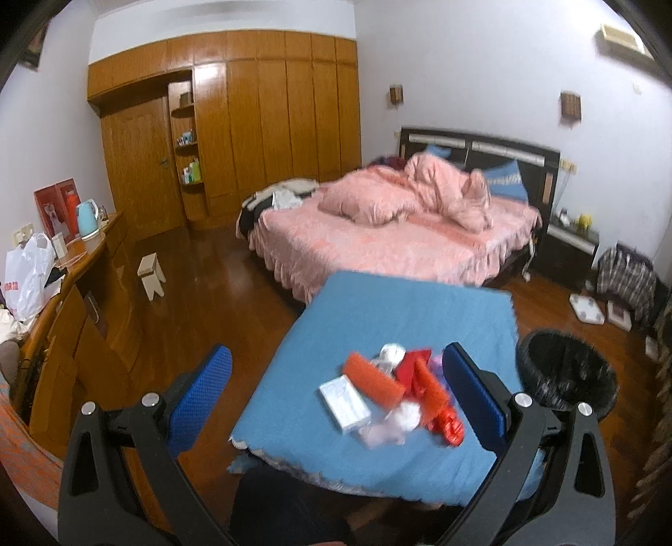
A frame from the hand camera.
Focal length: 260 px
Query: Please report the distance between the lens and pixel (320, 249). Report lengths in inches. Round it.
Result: 45 in.
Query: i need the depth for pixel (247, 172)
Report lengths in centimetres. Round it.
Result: 286 cm.
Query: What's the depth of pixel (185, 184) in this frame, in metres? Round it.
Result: 2.60 m.
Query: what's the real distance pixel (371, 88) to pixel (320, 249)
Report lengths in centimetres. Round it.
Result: 317 cm.
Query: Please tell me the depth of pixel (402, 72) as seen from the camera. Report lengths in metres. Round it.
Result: 2.44 m.
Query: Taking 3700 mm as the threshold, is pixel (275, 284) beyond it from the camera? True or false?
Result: False.
